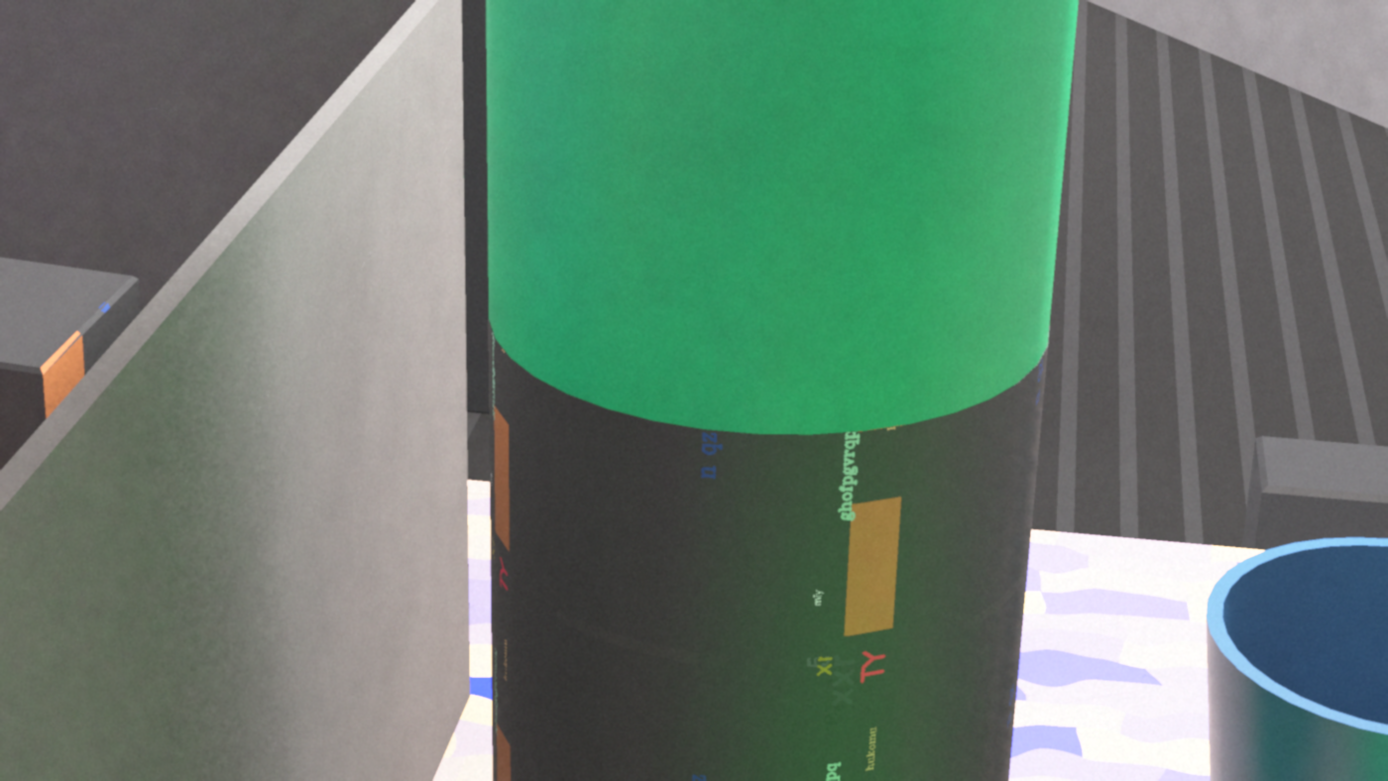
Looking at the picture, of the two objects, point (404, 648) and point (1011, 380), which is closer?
point (1011, 380)

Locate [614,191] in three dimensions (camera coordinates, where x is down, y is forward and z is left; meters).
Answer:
(-0.028, 0.365, 0.011)

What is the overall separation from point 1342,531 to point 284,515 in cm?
144.1

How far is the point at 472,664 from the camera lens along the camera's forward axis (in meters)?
0.613

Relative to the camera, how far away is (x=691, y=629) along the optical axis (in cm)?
38.8

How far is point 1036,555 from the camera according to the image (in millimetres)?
668

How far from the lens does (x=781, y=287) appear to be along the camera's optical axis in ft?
1.193

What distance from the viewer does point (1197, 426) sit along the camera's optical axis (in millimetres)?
2559

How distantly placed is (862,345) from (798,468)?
0.021 meters

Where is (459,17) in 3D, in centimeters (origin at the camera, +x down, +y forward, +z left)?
(-7.6, 53.0, 4.7)

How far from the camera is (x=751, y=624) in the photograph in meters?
0.386

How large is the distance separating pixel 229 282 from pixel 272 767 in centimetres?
9.2

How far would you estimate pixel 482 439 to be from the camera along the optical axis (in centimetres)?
249.4

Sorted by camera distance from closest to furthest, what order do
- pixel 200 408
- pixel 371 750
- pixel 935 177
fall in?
pixel 935 177 → pixel 200 408 → pixel 371 750

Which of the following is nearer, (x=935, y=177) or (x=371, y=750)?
(x=935, y=177)

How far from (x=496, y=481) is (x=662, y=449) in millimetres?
43

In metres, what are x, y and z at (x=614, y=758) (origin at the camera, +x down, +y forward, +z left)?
(0.057, 0.403, 0.012)

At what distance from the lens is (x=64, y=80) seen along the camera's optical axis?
54.7 cm

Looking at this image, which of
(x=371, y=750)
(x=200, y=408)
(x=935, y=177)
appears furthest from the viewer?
(x=371, y=750)

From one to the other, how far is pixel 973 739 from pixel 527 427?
8.7cm

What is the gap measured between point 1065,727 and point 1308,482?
1237 mm

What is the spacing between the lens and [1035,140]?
37.4 centimetres

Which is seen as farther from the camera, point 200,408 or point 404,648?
point 404,648
